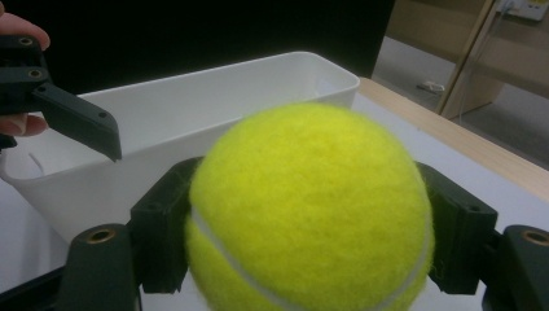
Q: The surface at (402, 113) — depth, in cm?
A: Approximately 45.5 cm.
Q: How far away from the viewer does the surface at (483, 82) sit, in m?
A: Roughly 1.605 m from the viewpoint.
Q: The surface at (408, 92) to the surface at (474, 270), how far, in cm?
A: It's about 209.7 cm.
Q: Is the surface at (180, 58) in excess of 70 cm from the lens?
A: Yes.
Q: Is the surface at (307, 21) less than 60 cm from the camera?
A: No.
